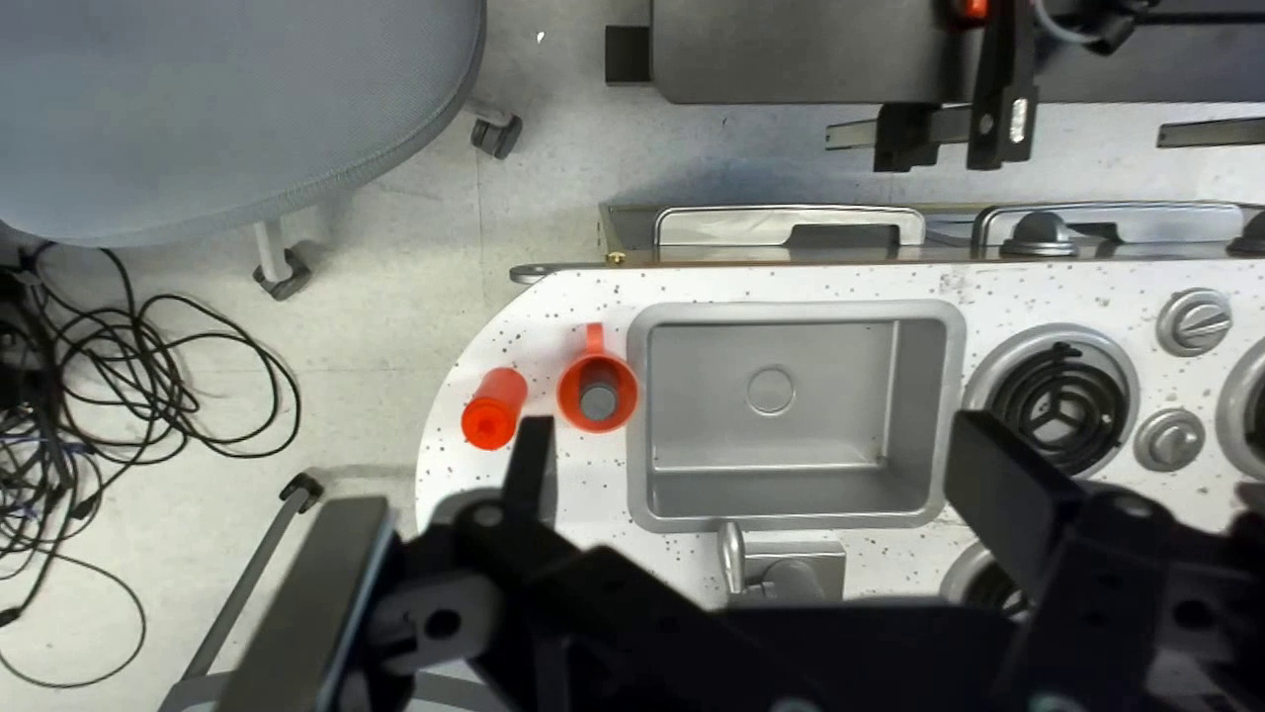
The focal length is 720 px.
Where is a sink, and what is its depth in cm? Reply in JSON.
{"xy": [791, 311], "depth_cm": 53.1}
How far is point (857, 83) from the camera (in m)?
0.358
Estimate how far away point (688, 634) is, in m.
0.081
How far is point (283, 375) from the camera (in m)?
1.101
